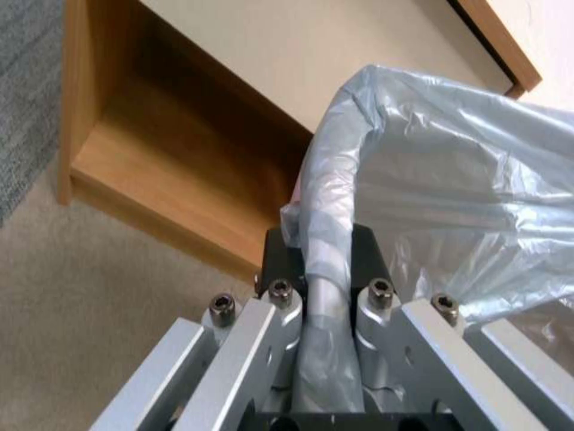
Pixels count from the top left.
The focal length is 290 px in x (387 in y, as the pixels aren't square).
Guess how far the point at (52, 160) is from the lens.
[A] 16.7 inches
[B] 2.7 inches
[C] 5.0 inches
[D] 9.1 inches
A
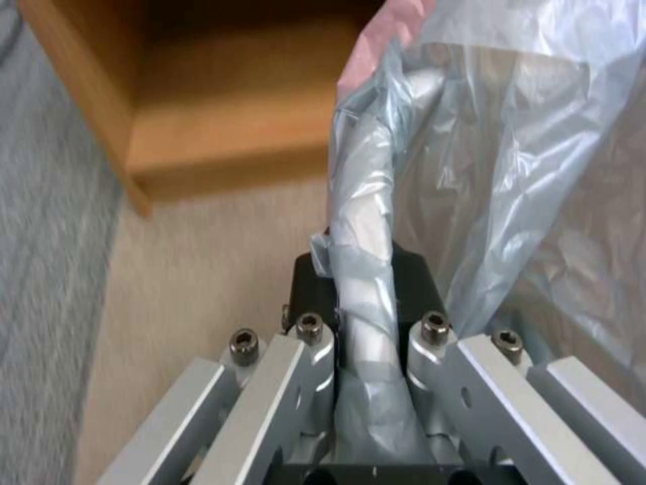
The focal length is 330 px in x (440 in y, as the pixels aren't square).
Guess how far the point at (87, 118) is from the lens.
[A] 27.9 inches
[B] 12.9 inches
B
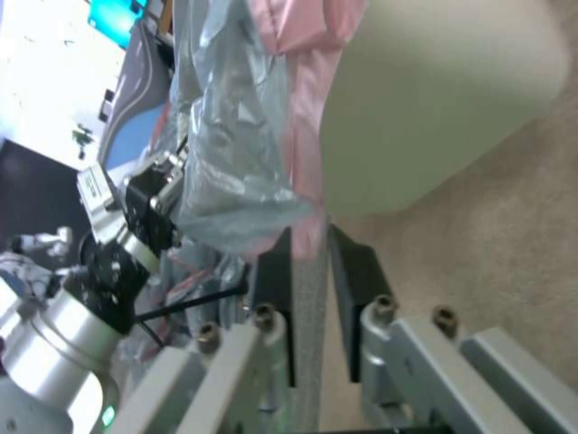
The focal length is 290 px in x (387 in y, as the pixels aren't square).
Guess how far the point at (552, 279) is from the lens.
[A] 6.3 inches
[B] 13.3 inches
B
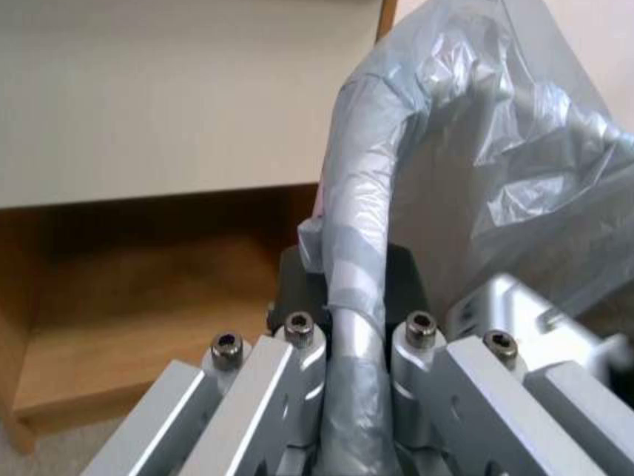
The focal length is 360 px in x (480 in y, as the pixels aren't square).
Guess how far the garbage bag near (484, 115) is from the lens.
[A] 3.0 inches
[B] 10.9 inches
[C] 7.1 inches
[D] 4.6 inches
D
